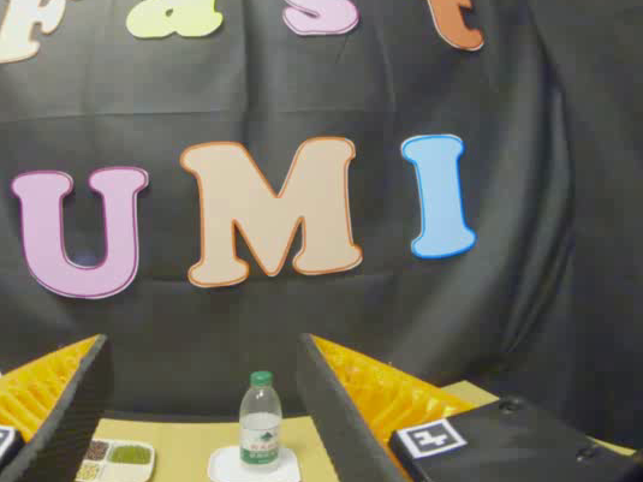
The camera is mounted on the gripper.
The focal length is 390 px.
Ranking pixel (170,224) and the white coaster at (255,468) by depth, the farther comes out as pixel (170,224).
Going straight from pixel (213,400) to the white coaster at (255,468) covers 26.5 cm.
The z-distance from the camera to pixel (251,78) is 75.3 cm.
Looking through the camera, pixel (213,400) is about 72.9 cm away.
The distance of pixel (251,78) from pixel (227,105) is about 8.8 cm.
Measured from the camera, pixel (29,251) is 64.1 cm away.
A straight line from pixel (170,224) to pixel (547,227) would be 88.0 cm long.
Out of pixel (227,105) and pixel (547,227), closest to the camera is pixel (227,105).
